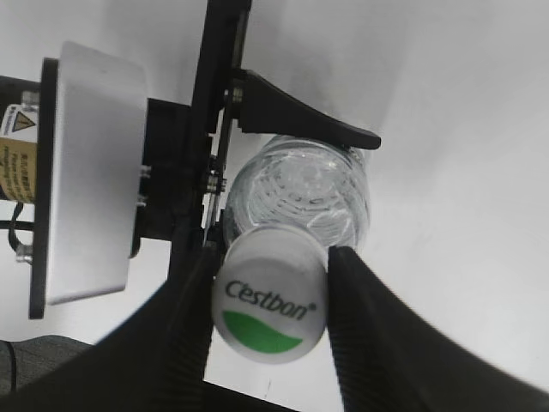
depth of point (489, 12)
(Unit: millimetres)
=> 232 millimetres
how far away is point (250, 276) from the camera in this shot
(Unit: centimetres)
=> 10.5 centimetres
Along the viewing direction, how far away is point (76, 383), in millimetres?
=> 62 millimetres
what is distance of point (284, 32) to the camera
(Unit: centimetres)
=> 25.6 centimetres
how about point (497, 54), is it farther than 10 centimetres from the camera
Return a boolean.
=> true
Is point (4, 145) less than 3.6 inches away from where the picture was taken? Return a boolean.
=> false
